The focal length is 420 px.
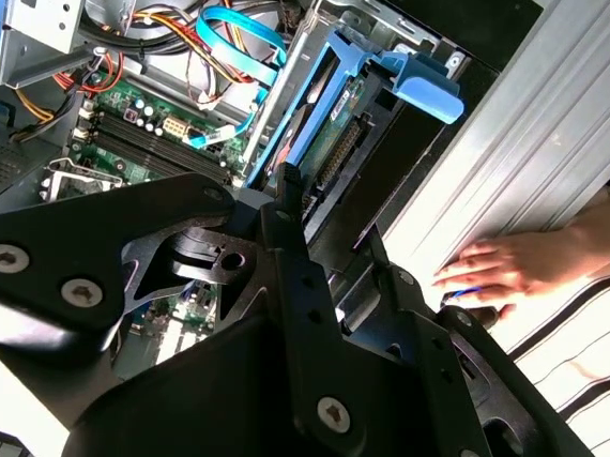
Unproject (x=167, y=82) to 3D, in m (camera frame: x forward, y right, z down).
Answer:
(0.392, -0.128, -0.135)

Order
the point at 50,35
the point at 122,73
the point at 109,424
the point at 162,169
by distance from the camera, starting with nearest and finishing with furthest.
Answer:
the point at 109,424
the point at 50,35
the point at 122,73
the point at 162,169

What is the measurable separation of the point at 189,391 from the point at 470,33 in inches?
9.06

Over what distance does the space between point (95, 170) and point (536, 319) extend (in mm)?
565

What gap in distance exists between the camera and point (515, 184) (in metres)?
0.46

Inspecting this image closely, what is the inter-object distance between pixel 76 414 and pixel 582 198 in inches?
21.14

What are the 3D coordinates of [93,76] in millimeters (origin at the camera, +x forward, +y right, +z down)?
(372, -188, -135)

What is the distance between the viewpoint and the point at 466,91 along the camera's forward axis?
0.788 ft

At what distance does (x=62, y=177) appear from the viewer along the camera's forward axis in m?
0.40

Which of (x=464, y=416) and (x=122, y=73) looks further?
(x=122, y=73)

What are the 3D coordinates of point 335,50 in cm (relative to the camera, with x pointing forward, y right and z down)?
(17.4, 1.2, -7.2)

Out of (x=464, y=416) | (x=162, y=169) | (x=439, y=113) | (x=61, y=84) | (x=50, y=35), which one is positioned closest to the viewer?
(x=464, y=416)

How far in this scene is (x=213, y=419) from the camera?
0.203 ft

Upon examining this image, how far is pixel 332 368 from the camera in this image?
74 millimetres

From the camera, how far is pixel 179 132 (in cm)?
39.4

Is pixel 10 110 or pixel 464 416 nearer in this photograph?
pixel 464 416

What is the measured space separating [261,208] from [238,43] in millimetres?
236

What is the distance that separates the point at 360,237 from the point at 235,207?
50 mm

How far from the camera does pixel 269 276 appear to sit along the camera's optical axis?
0.310 ft

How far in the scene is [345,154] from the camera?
14.1cm

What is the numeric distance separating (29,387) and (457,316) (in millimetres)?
105

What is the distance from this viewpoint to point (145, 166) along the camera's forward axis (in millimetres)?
412

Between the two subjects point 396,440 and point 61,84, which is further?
point 61,84
